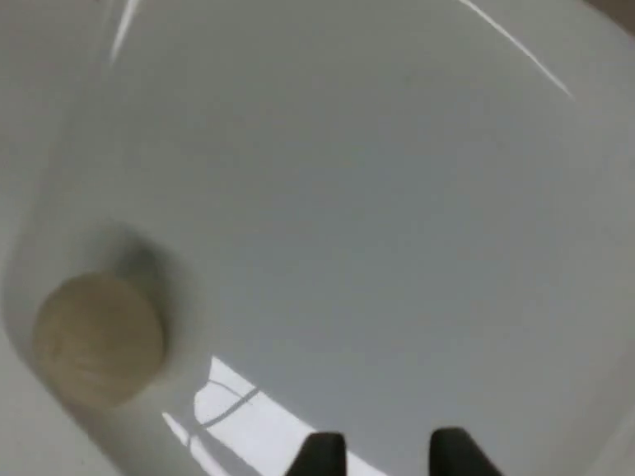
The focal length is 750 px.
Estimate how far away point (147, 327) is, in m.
0.338
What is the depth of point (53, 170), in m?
0.349
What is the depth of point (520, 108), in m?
0.241
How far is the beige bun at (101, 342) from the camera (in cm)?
34.1
